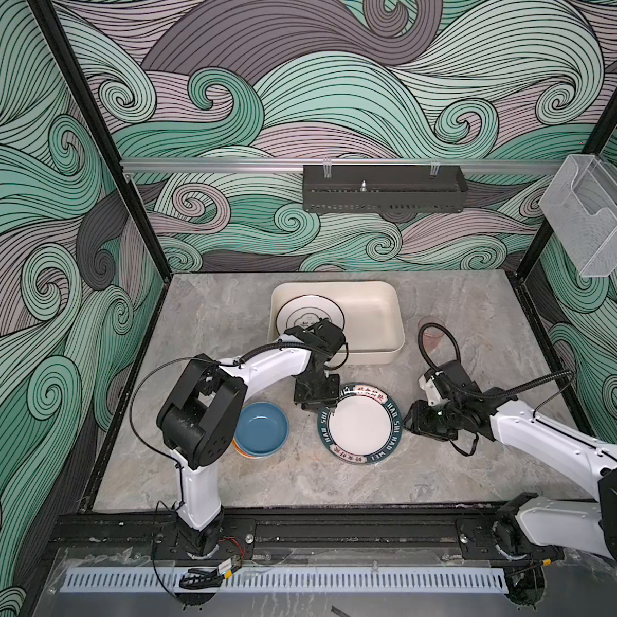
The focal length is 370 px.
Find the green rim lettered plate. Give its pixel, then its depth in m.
(367, 426), 0.893 m
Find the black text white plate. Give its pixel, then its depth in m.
(302, 310), 1.122 m
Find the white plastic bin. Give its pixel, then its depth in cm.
(374, 333), 108.8 cm
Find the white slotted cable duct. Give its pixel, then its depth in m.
(281, 578), 0.711 m
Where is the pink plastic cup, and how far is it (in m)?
(432, 339), 0.999 m
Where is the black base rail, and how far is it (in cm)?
(84, 532), 75.7 cm
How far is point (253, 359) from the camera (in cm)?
57.0
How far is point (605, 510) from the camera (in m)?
0.434
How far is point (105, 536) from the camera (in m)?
0.757
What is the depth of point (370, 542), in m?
0.759
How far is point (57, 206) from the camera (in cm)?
78.8
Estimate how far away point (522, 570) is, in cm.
71.2
